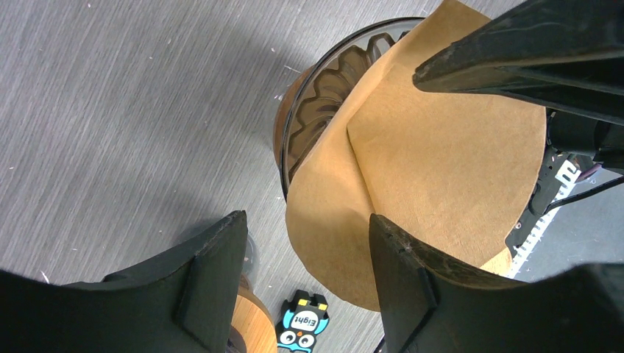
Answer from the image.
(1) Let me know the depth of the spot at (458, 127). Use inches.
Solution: 5.3 in
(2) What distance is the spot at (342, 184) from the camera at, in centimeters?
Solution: 13.3 cm
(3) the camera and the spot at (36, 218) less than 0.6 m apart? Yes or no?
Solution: yes
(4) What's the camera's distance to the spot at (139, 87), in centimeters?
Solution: 28.2 cm
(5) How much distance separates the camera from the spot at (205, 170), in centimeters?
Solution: 31.3 cm
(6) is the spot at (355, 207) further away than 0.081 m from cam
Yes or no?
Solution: yes
